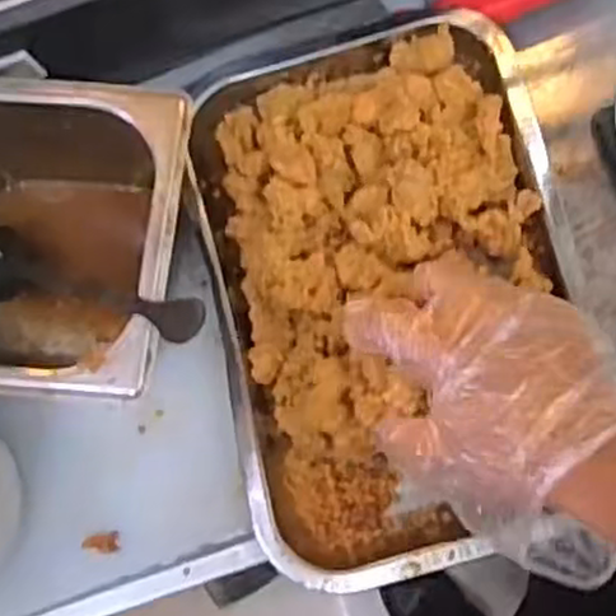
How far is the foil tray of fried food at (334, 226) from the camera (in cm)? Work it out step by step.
Opposite edges: (337, 45), (444, 571)
Actual size: about 29.2 cm
Size in the image = sqrt((444 - 337)^2 + (571 - 45)^2) = 537 px
Focal length: about 920 px
Depth = focal length * actual size / size in the image = 920 * 29.2 / 537 = 50.0 cm
